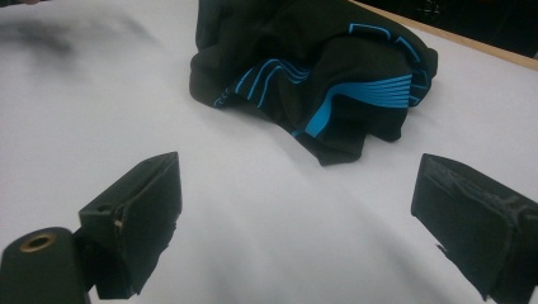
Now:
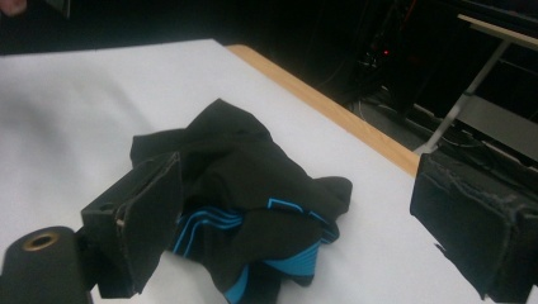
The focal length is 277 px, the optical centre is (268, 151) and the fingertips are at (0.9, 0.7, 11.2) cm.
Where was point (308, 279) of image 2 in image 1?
[397, 129]
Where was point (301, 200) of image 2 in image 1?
[387, 26]
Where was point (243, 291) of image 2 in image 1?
[327, 123]
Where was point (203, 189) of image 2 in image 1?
[274, 31]
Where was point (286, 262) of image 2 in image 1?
[372, 87]
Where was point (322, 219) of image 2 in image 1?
[413, 51]
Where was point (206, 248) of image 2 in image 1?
[282, 98]
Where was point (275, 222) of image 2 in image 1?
[358, 45]
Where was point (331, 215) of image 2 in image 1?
[423, 51]
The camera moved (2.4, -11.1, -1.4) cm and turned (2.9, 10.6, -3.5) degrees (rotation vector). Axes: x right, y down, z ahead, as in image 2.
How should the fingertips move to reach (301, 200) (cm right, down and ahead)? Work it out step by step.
Match in image 1: (387, 26)
Lens distortion: small
With the camera's turn undone = (387, 26) rotated by (-2.9, -10.6, 3.5) degrees = (335, 55)
Shift in y = 55 - 200 = -145 px
Pixels from centre = 55 - 151 = -96 px
Depth = (focal length * move down - pixels from centre * move ahead) / shift = (277 * (-11.1) - (-96) * (-1.4)) / (-145) = (-3074.7 - 134.4) / (-145) = -3209.1 / (-145) = 22.1 cm
Right of the camera = (x - centre x) * depth / focal length = (301 - 268) * 22.1 / 277 = 2.6 cm
Down from the camera = (y - centre y) * depth / focal length = (200 - 151) * 22.1 / 277 = 3.9 cm
From the fingertips = (right, down, depth) - fingertips = (2.6, 3.9, 22.1) - (0.9, 0.7, 11.2) = (1.7, 3.2, 10.9) cm
Between the fingers? no
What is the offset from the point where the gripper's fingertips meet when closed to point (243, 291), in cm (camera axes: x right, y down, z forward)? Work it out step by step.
Match in image 1: (327, 123)
Lens distortion: small
With the camera's turn undone = (327, 123) rotated by (-2.9, -10.6, 3.5) degrees = (276, 140)
Shift in y = 140 - 291 = -151 px
Pixels from centre = 140 - 151 = -11 px
Depth = (focal length * move down - pixels from centre * move ahead) / shift = (277 * (-11.1) - (-11) * (-1.4)) / (-151) = (-3074.7 - 15.4) / (-151) = -3090.1 / (-151) = 20.5 cm
Right of the camera = (x - centre x) * depth / focal length = (243 - 268) * 20.5 / 277 = -1.9 cm
Down from the camera = (y - centre y) * depth / focal length = (291 - 151) * 20.5 / 277 = 10.4 cm
From the fingertips = (right, down, depth) - fingertips = (-1.9, 10.4, 20.5) - (0.9, 0.7, 11.2) = (-2.8, 9.7, 9.3) cm
Between the fingers? no
